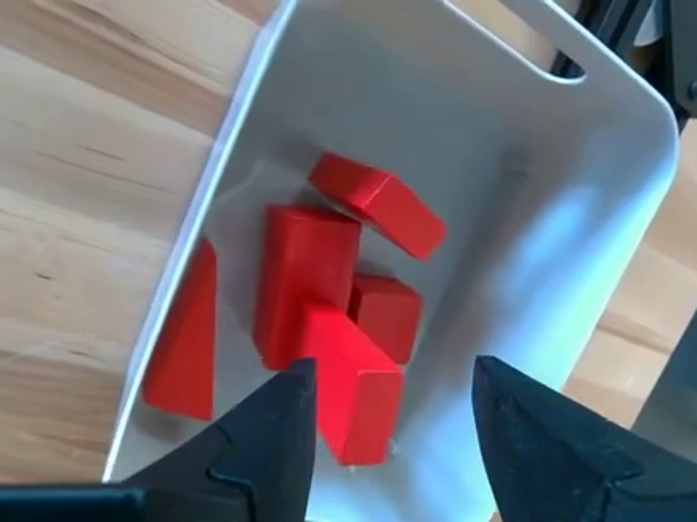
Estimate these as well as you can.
How far are the tips of the gripper jaws from the red bar block at (x=358, y=370)?
A. 4.0 cm
B. 1.0 cm
C. 1.9 cm
Answer:
A. 4.0 cm
Please report the distance between the lens and the long red block at (x=178, y=389).
A. 35.2 cm
B. 18.8 cm
Answer:
B. 18.8 cm
how to center the jaws on the long red block at (x=178, y=389)? left or right, up or down, how much
A. left by 7.4 cm, then down by 4.4 cm
B. right by 7.4 cm, then down by 4.4 cm
C. left by 7.4 cm, then up by 4.4 cm
D. right by 7.4 cm, then up by 4.4 cm
Answer:
A. left by 7.4 cm, then down by 4.4 cm
how far left-right is the white bin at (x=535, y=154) relative to the hand
A. left by 7.1 cm
B. right by 7.1 cm
Answer:
B. right by 7.1 cm
How far must the jaws travel forward to reach the level of the white bin?
A. 9.1 cm
B. 14.2 cm
Answer:
B. 14.2 cm
